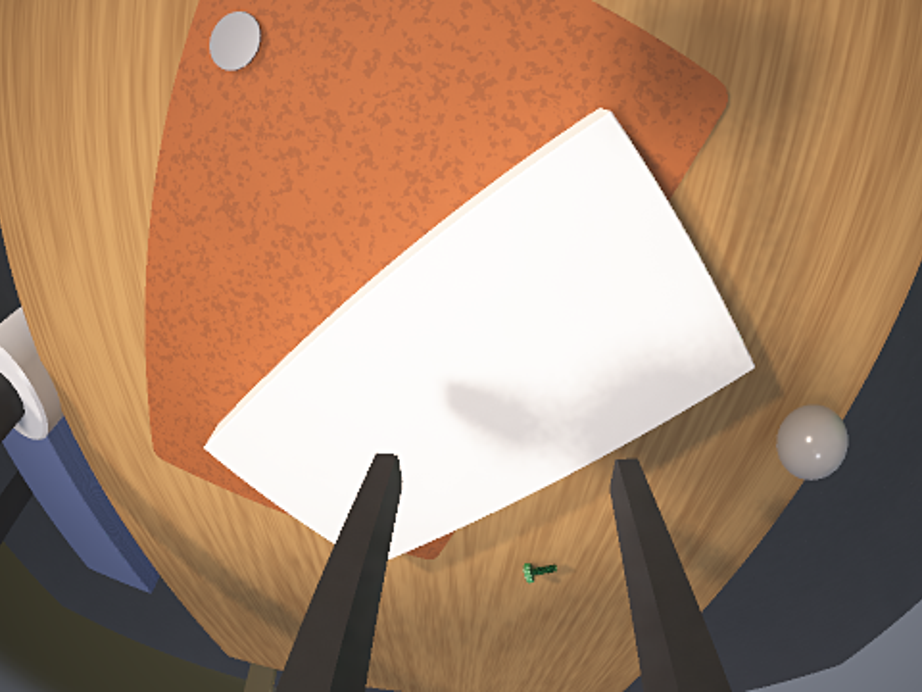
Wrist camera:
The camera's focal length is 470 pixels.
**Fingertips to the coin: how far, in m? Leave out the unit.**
0.190

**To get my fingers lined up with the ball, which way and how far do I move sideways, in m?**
right by 0.155

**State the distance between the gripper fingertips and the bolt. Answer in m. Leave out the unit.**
0.190

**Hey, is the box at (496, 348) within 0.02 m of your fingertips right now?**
No

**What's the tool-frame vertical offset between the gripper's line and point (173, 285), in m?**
up by 0.044

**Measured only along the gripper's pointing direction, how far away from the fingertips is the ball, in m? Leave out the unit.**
0.048

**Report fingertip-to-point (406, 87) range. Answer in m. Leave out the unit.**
0.139

